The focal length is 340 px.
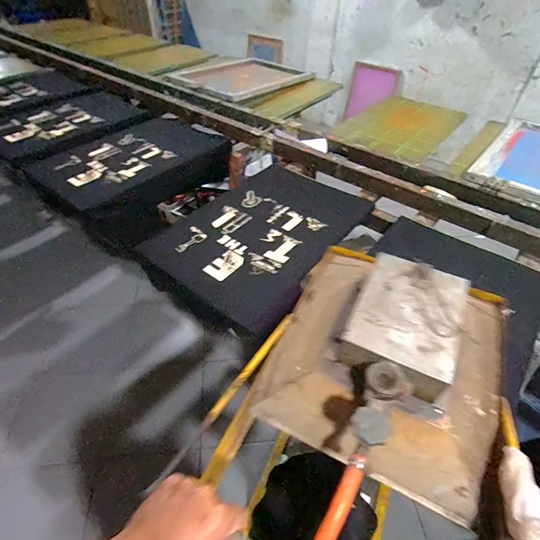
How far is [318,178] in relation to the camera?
1183 millimetres

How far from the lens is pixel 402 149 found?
1.33 m

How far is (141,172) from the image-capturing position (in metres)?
1.22

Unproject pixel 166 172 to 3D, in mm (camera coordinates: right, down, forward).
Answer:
(-401, -376, 1312)

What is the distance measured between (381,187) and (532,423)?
0.74 meters

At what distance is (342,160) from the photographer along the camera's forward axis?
121.3 centimetres

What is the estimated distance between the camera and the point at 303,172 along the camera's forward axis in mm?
1225

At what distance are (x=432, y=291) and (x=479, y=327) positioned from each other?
0.15 m

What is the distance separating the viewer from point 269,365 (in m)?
0.60

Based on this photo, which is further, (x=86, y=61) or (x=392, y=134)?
(x=86, y=61)

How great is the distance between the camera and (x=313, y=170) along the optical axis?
121.4 cm

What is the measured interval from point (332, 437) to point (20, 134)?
1.61 m

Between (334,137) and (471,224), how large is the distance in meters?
0.58

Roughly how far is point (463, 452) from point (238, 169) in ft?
4.08

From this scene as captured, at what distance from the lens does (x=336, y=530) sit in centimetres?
35.8

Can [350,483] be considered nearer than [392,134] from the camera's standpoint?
Yes

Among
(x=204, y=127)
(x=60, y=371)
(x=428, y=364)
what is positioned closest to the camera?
(x=428, y=364)

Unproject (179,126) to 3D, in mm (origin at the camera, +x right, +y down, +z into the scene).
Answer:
(-418, -665, 1572)

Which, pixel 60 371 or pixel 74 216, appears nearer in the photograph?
pixel 60 371

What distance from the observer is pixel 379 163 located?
1175mm

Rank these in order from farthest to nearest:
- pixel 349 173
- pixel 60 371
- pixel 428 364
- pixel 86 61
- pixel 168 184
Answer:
pixel 86 61 > pixel 168 184 > pixel 349 173 > pixel 60 371 > pixel 428 364

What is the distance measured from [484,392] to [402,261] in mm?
245

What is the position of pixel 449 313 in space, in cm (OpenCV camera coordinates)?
(27.0, 6.5, 50.9)
